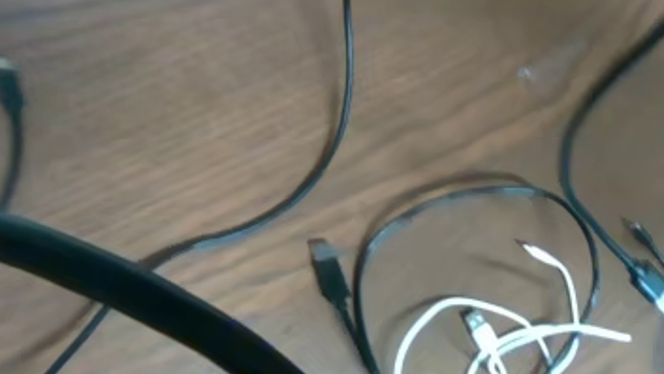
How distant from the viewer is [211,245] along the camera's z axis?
38.0cm

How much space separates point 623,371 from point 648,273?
0.09 metres

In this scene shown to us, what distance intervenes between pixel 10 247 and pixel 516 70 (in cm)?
46.8

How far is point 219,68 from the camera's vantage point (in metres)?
0.41

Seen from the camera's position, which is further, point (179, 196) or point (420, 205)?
point (420, 205)

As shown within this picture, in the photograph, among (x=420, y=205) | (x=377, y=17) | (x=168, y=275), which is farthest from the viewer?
(x=377, y=17)

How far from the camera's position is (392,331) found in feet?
1.30

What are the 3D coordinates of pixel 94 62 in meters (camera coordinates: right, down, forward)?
(-0.138, -0.073, 0.391)

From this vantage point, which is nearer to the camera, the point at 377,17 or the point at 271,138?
the point at 271,138

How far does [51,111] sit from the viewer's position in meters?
0.38

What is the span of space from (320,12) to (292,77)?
56mm

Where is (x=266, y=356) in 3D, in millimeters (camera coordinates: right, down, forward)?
(-7, 18, 64)

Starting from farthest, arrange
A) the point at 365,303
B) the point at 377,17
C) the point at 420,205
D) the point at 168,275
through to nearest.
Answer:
the point at 377,17
the point at 420,205
the point at 365,303
the point at 168,275

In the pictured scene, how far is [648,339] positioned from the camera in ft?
1.49

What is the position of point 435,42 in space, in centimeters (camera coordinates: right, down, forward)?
(7.9, -10.9, 46.7)

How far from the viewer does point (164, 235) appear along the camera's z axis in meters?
0.38

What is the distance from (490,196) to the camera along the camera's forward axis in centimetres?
44.5

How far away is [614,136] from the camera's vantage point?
1.625ft

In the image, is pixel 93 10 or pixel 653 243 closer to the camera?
pixel 93 10

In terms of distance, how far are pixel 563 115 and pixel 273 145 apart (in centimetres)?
24.0

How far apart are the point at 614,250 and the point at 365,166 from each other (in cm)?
21.7

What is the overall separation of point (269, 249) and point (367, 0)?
19.9 centimetres

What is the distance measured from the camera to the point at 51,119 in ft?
1.23
